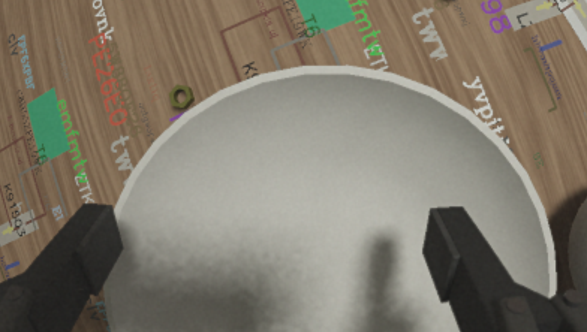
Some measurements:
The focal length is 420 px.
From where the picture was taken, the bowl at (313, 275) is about 17.3 centimetres away.
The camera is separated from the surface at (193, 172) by 16.2 centimetres.
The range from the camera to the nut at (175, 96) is 18.1 centimetres.
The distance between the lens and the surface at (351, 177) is 17.0 centimetres.
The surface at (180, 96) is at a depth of 18.3 centimetres.
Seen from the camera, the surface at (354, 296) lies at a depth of 17.1 centimetres.
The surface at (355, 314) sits 17.1 centimetres from the camera.
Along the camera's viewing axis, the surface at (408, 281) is 16.8 centimetres out.
